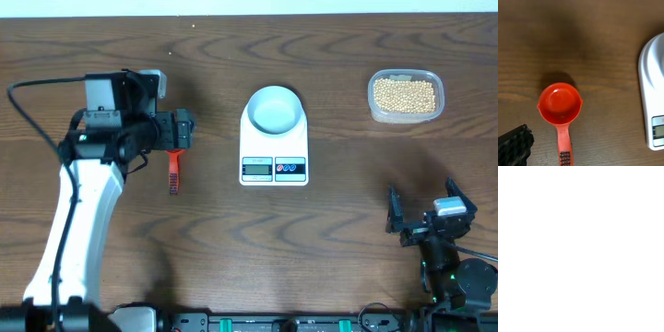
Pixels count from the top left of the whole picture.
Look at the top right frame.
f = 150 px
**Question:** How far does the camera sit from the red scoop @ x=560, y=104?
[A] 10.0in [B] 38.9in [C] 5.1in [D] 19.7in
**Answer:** [A] 10.0in

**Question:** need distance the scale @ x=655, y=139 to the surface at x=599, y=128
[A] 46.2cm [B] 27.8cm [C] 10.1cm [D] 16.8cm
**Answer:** [C] 10.1cm

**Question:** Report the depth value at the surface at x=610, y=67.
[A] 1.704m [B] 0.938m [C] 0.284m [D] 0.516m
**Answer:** [C] 0.284m

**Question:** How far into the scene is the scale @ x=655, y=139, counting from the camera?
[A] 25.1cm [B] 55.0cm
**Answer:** [A] 25.1cm

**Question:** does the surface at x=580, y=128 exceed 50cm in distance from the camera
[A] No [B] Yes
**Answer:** [A] No

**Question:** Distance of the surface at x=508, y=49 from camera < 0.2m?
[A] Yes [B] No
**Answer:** [B] No

